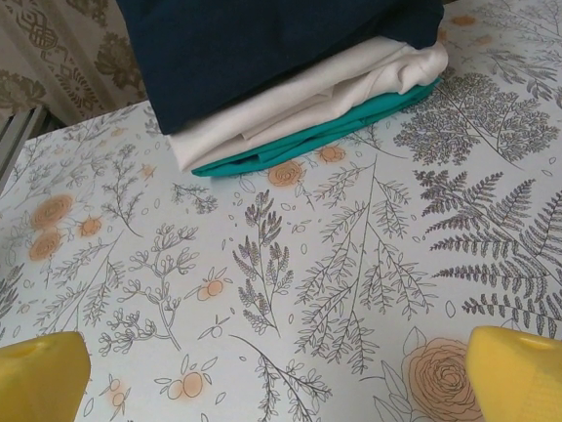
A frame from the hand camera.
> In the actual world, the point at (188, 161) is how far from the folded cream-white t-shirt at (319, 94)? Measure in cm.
Approximately 10.7 cm.
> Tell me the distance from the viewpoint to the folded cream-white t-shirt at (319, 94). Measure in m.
Approximately 0.278 m.
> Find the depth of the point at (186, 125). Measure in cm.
Approximately 28.0 cm.
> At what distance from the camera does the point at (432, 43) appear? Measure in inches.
Approximately 10.2 in.
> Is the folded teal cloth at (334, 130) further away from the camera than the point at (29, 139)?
No.
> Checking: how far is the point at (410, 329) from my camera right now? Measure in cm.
Approximately 19.7 cm.
